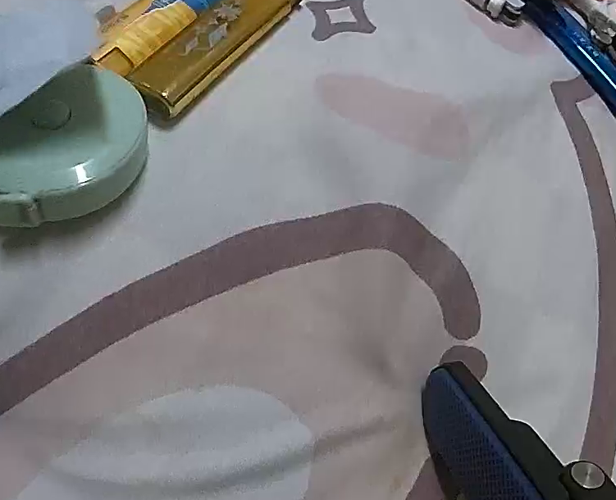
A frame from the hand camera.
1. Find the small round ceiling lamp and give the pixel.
small round ceiling lamp not visible
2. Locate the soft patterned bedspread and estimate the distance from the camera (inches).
(289, 280), 4.5 inches
